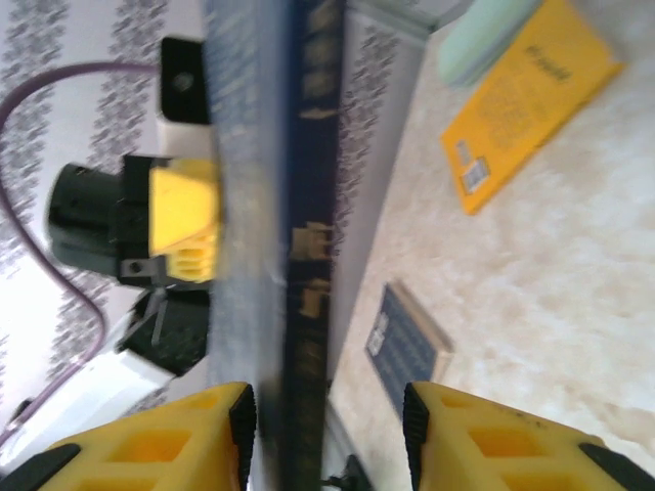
- Plotting raw top-origin pixel (x, y) centers on a standard y-up chart, which point sits nearer the chart's bottom, the book at (558, 63) or the barcode at (476, 174)?
- The book.
- Someone facing the camera is told to glance toward the book at (558, 63). With 12 o'clock straight ahead, should they glance nearer 3 o'clock or 9 o'clock?
- 9 o'clock.
- If the image were displayed upside down on a monitor, which of the barcode at (476, 174) or the book at (558, 63) would a viewer see further down the screen?
- The book.
- After a vertical cut through the gripper's center, which piece, left or right, should I keep to hold on to the barcode at (476, 174)?
- Right.
